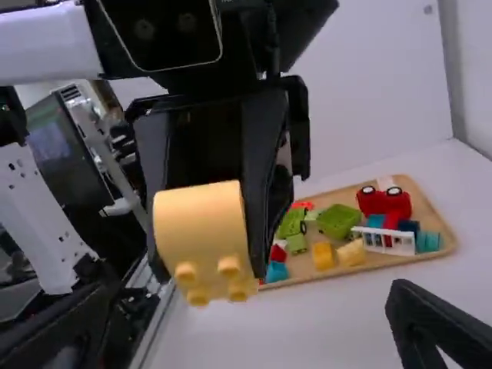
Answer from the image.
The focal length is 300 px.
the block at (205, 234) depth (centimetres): 11
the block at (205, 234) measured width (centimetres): 3
